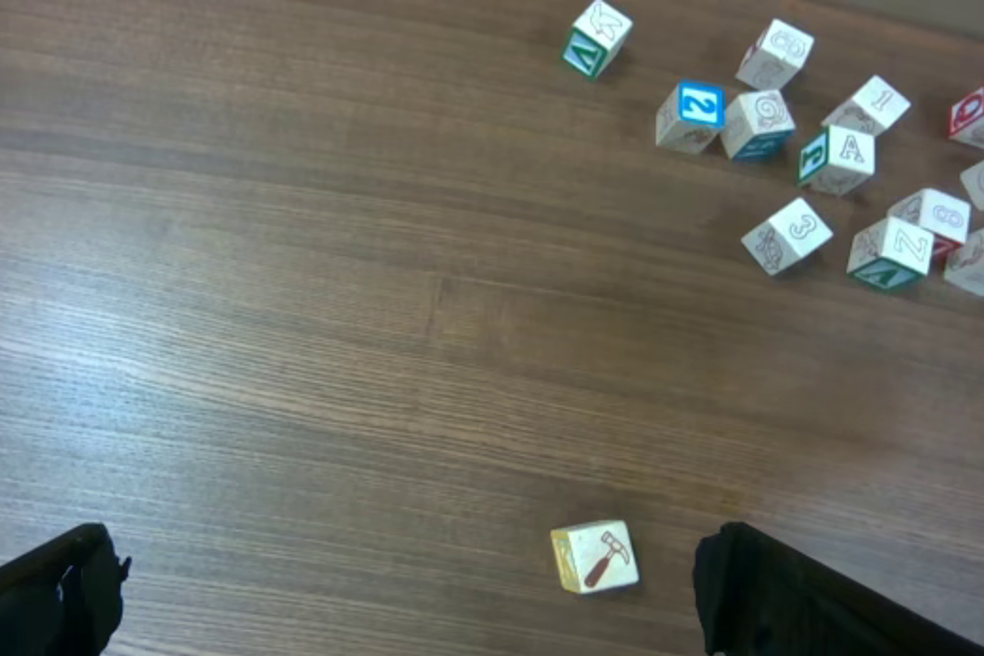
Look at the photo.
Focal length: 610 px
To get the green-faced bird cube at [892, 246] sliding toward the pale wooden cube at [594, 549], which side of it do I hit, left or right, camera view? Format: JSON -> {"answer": "right"}
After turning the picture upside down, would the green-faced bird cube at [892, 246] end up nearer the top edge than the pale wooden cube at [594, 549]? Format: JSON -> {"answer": "no"}
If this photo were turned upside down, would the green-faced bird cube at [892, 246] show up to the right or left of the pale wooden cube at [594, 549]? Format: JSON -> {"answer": "left"}
